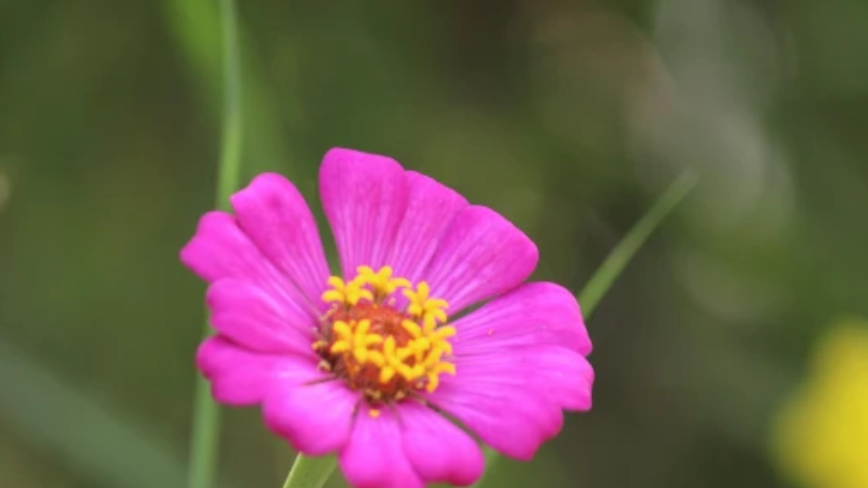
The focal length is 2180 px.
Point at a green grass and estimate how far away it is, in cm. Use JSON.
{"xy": [202, 386], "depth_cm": 39.4}
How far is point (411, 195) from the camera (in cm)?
32.7
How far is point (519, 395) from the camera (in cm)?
30.4
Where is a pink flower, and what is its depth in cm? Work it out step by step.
Position in the image: (386, 326)
Edges: (191, 241), (587, 408)
Span in pixels = √((587 - 191)² + (408 - 241)²) = 430 px
Physical span ≈ 6.1 cm
Depth = focal length · physical span / span in pixels = 2180 · 6.1 / 430 = 30.9 cm
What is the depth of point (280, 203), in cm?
30.8
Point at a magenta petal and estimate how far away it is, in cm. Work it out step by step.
Position in the image: (515, 396)
Edges: (428, 401), (592, 384)
Span in pixels = √((592 - 428)² + (401 - 384)²) = 165 px
Physical span ≈ 2.3 cm
Depth = focal length · physical span / span in pixels = 2180 · 2.3 / 165 = 30.4 cm
